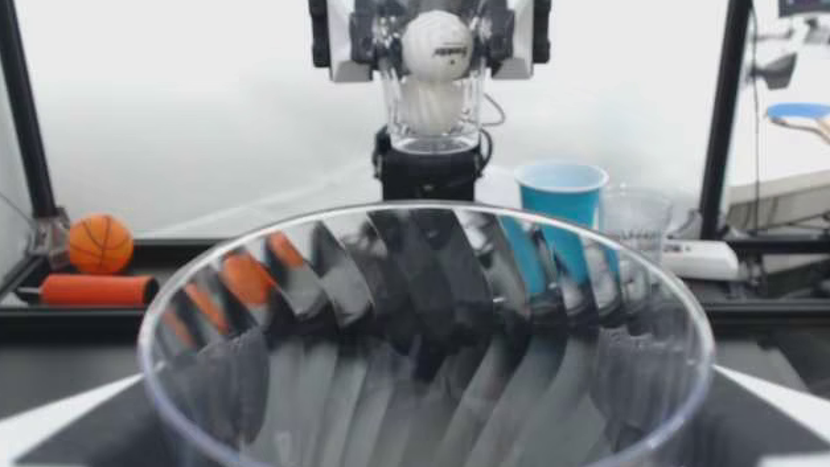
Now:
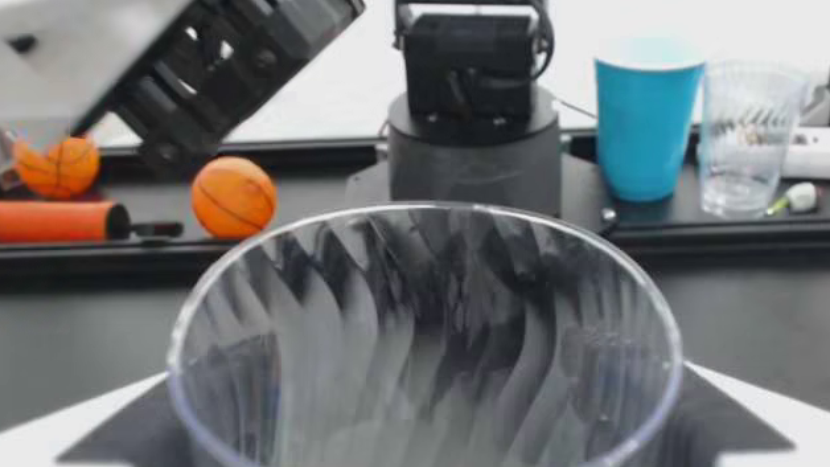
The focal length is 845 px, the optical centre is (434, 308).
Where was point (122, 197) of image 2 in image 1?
[154, 275]
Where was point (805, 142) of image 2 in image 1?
[680, 250]
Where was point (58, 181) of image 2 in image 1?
[101, 262]
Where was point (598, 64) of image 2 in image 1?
[522, 187]
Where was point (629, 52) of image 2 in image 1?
[546, 180]
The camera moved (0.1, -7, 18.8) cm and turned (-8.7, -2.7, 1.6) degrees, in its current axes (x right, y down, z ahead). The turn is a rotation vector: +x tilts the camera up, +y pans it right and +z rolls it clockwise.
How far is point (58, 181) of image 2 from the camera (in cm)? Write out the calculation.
Same point in image 1: (101, 262)
Lens distortion: small
With the camera's turn undone = (101, 262) rotated by (8.7, 2.7, -1.6) degrees = (137, 142)
Parallax in x = 137 - 58 = 79 px
Pixels from centre = 137 - 434 = -297 px
Depth = (focal length * move right - pixels from centre * move ahead) / parallax = (845 * 0.1 - (-297) * 18.8) / 79 = (84.5 - (-5583.6)) / 79 = 5668.1 / 79 = 71.7 cm
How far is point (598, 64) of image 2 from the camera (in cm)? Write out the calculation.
Same point in image 1: (522, 187)
Lens distortion: small
With the camera's turn undone = (522, 187) rotated by (8.7, 2.7, -1.6) degrees = (561, 48)
Parallax in x = 561 - 598 = -37 px
Pixels from centre = 561 - 434 = 127 px
Depth = (focal length * move right - pixels from centre * move ahead) / parallax = (845 * 0.1 - 127 * 18.8) / (-37) = (84.5 - 2387.6) / (-37) = -2303.1 / (-37) = 62.2 cm
